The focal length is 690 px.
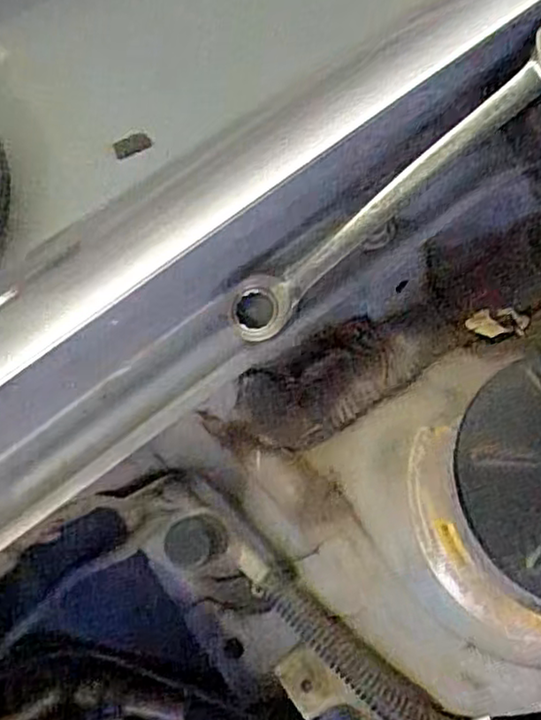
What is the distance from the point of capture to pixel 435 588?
10.48 inches

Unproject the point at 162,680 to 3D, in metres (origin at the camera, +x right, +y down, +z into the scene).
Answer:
(-0.068, 0.201, 0.428)

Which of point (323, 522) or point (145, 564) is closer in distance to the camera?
point (323, 522)

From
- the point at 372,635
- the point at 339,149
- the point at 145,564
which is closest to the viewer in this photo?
the point at 339,149

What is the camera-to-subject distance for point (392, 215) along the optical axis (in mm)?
279

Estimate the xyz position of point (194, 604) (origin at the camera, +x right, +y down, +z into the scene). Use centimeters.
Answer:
(-4.6, 15.0, 42.1)

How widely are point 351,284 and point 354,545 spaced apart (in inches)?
4.29

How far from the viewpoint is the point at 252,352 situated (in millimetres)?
278

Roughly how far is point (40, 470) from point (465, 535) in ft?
0.56

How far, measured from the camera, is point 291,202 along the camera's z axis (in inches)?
10.44

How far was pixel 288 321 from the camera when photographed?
10.96 inches

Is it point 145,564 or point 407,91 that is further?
point 145,564

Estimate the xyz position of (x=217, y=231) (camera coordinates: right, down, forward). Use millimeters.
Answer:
(-19, -47, 254)

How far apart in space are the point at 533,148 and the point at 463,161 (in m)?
0.03

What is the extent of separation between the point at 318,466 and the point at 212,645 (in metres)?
0.19

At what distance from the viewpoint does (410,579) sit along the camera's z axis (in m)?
0.27

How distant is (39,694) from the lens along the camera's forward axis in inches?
17.24

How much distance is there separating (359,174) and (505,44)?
72 millimetres

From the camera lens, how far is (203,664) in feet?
1.38

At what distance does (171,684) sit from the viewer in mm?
426

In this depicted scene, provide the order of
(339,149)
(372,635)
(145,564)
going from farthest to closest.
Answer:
(145,564)
(372,635)
(339,149)

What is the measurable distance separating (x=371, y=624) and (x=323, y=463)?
0.228 feet
